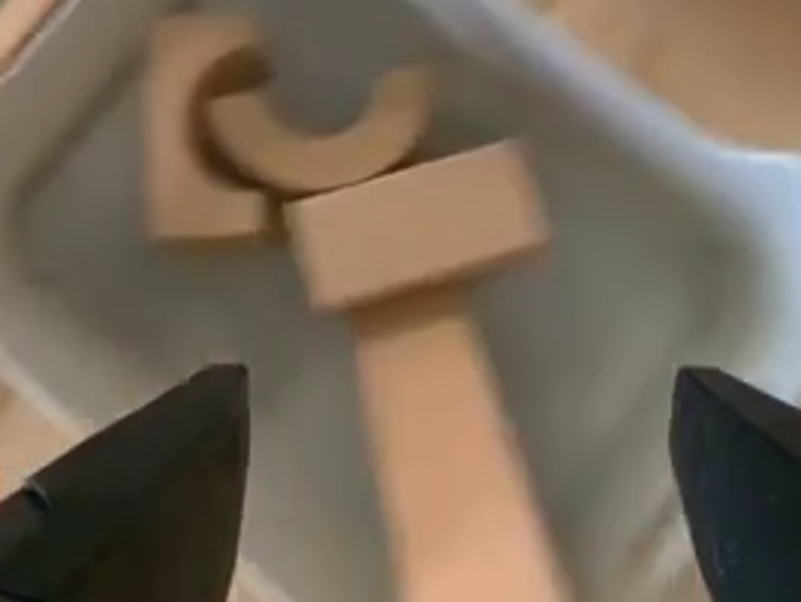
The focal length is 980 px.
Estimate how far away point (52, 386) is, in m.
0.213
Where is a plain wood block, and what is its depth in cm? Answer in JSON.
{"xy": [432, 224], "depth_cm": 25.7}
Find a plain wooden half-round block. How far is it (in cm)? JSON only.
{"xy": [293, 161], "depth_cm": 26.2}
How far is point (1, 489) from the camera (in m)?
0.282
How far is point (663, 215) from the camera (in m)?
0.279
